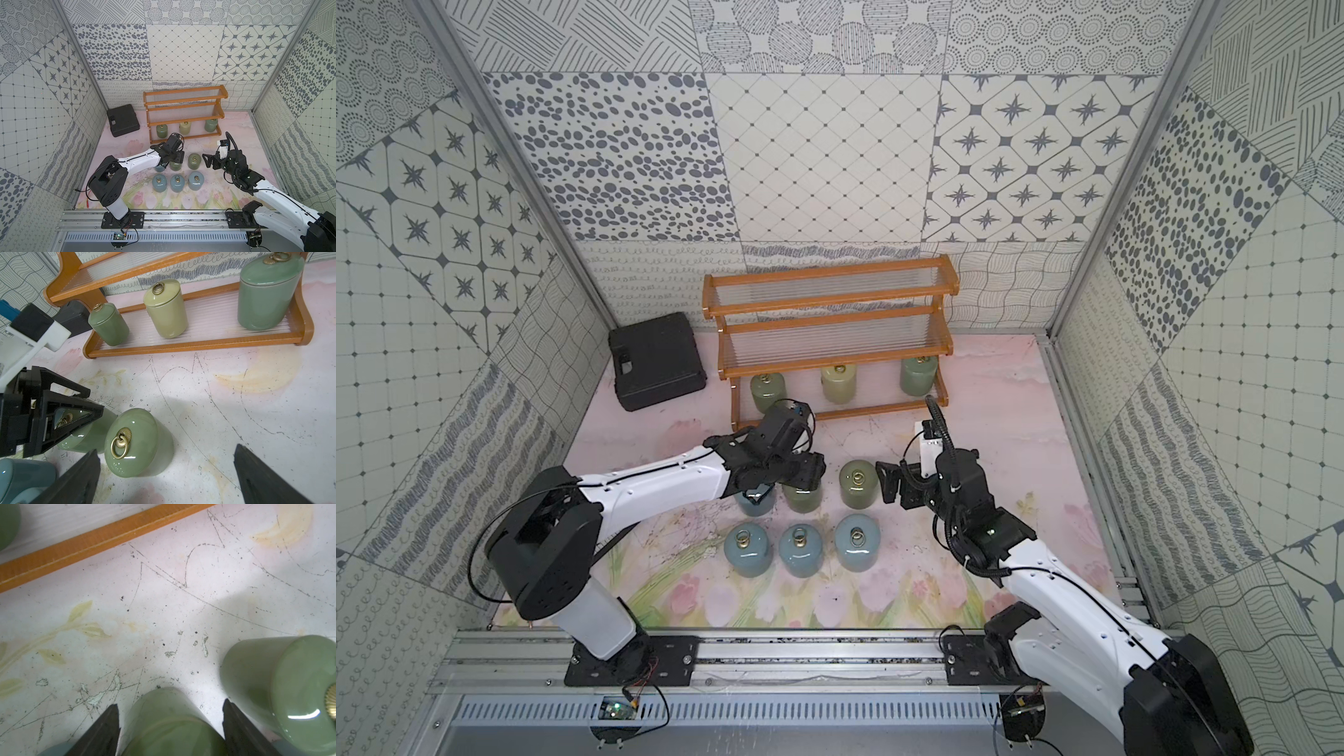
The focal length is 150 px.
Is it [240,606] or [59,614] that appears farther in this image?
[240,606]

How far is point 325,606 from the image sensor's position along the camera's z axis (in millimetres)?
205

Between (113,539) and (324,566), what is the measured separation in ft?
0.925

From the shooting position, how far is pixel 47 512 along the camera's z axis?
6.09 inches

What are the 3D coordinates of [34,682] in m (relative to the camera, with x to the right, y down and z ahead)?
(-0.123, 0.046, 0.146)

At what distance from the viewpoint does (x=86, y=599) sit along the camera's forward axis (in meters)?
0.158

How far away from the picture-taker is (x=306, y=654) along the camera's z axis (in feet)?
0.327

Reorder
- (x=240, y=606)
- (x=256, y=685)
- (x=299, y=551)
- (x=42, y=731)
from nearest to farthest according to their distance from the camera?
(x=256, y=685)
(x=42, y=731)
(x=240, y=606)
(x=299, y=551)

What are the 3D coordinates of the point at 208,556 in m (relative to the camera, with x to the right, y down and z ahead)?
(0.049, -0.085, 0.184)

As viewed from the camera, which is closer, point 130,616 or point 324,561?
point 130,616

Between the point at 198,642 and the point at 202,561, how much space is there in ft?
0.299

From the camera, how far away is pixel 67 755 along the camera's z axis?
0.062 meters

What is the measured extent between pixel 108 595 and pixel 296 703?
17.5 cm

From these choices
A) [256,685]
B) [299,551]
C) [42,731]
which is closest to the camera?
[256,685]

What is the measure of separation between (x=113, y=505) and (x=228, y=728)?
21.8 cm

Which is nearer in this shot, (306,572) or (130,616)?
(130,616)

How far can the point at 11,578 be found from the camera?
12.6 centimetres

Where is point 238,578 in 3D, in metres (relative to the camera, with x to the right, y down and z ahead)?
(0.087, -0.060, 0.188)

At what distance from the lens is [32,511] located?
0.502 feet

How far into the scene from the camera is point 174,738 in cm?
8.3

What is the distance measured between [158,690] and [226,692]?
7.6cm

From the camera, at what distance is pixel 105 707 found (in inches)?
6.02

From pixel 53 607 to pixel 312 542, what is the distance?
0.339 m
